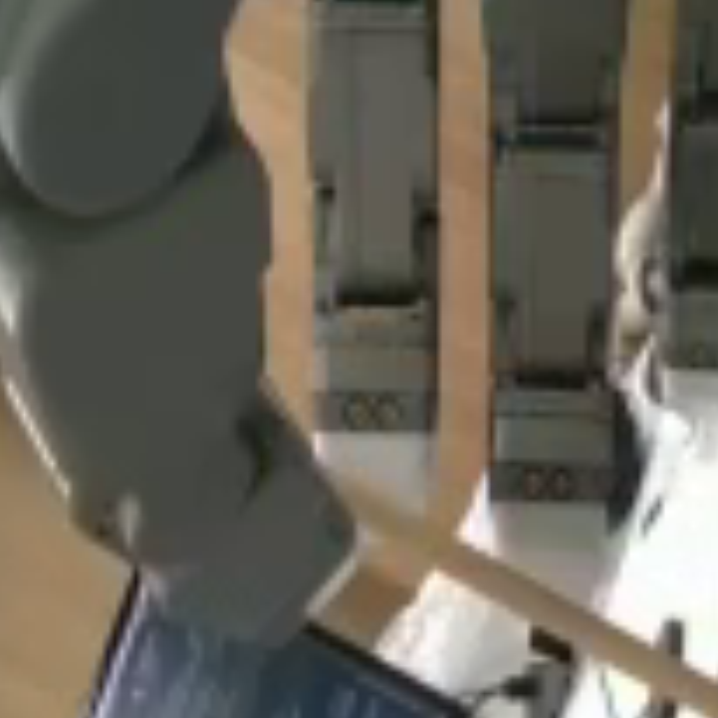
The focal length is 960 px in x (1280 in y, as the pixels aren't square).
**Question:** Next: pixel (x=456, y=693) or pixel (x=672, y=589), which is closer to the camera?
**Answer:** pixel (x=672, y=589)

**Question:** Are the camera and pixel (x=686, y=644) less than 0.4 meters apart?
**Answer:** no

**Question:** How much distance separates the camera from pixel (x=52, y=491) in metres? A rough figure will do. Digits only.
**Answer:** 2.7

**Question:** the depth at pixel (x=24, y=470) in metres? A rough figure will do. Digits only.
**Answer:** 2.7

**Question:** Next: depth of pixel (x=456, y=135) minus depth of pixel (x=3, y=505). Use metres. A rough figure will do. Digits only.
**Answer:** 0.4

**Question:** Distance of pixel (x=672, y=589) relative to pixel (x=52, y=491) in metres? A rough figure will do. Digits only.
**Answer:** 2.3

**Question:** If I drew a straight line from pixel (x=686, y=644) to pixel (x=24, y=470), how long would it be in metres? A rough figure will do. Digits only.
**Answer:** 2.4

